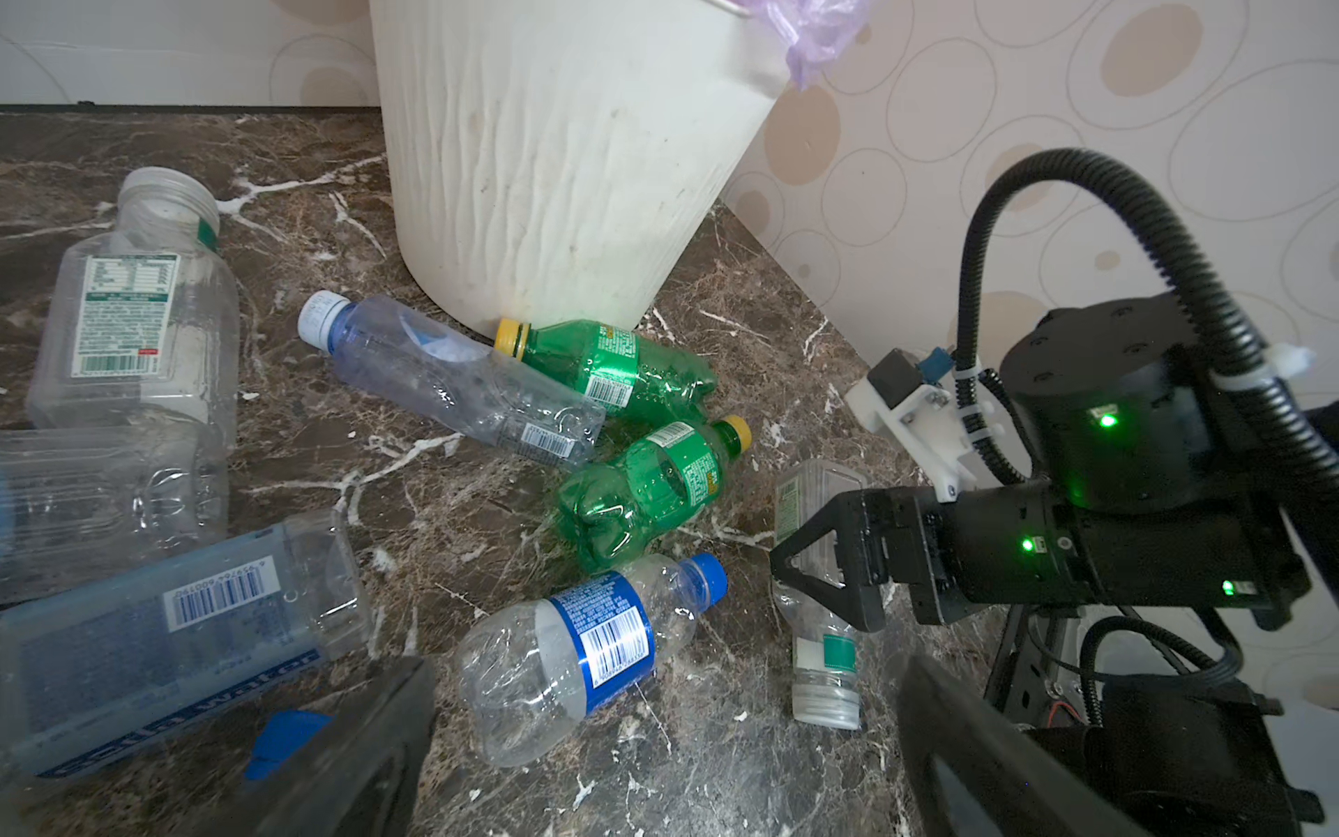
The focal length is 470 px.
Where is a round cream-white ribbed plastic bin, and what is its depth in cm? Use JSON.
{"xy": [574, 117], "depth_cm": 22.6}
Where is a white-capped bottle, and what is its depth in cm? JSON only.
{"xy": [137, 358], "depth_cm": 20.4}
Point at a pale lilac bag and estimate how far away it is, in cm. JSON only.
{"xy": [816, 47], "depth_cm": 20.8}
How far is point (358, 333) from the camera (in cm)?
26.7
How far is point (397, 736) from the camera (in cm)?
8.2
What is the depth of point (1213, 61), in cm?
37.1
